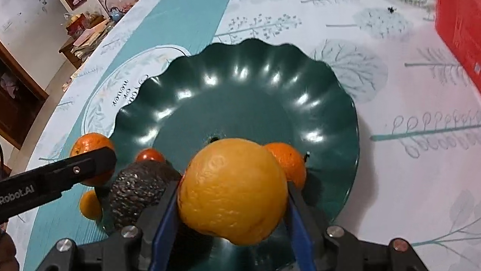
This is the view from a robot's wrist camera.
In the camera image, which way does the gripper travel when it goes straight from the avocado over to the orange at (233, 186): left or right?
right
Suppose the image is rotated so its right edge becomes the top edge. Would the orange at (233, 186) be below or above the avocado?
above
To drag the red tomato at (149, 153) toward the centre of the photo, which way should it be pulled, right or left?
right
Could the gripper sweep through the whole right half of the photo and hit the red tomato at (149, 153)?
no
